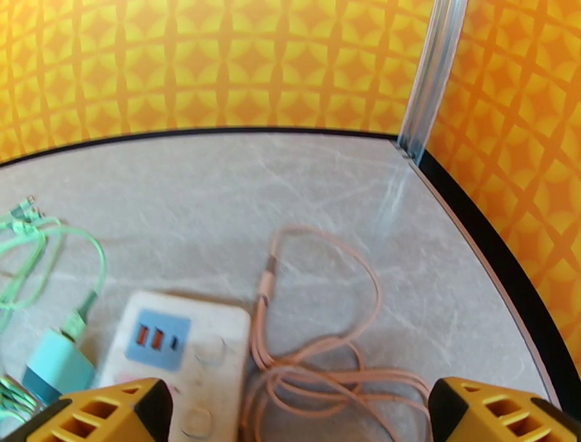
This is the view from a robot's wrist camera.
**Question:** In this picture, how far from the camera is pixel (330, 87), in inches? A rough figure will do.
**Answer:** 16 in

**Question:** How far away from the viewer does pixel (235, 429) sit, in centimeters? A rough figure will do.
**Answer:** 12 cm

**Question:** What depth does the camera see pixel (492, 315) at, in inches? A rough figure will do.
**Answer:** 9 in

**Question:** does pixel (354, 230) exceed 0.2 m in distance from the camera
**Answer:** yes

